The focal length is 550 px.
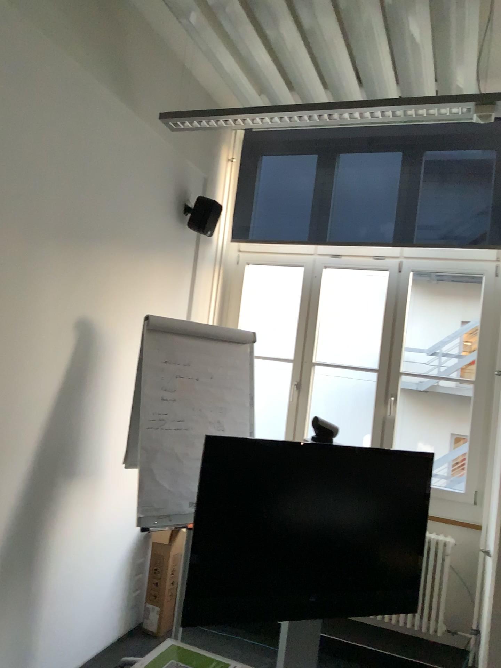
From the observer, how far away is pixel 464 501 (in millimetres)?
3605

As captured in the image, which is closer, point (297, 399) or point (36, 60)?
point (36, 60)

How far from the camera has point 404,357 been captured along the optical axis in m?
3.84

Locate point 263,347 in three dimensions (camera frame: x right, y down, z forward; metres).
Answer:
(0.11, 0.16, 4.39)

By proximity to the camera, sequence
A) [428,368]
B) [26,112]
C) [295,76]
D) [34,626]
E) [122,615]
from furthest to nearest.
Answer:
[428,368] > [122,615] > [295,76] > [34,626] > [26,112]

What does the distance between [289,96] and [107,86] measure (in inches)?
45.1

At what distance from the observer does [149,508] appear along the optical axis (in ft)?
9.54

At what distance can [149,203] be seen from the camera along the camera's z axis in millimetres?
3262

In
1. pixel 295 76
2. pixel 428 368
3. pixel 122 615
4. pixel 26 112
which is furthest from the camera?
pixel 428 368

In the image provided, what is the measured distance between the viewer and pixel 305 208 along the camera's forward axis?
13.8 feet

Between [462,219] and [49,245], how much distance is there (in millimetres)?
2579

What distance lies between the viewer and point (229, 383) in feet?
10.4

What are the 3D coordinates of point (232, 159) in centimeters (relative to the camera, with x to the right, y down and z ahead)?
(-13, -125, 414)

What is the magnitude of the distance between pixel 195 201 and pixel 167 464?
1.75 meters

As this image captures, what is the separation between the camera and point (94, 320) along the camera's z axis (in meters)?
2.87

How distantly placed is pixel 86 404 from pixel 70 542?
705mm

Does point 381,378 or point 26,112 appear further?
point 381,378

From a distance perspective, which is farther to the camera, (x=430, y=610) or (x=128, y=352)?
(x=430, y=610)

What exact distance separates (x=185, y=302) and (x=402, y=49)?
1.98 meters

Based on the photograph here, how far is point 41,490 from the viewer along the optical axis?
8.46ft

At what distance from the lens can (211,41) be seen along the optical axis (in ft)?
9.27

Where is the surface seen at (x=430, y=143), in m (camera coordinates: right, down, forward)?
(1.26, -1.27, 3.86)

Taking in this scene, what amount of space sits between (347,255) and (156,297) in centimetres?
146
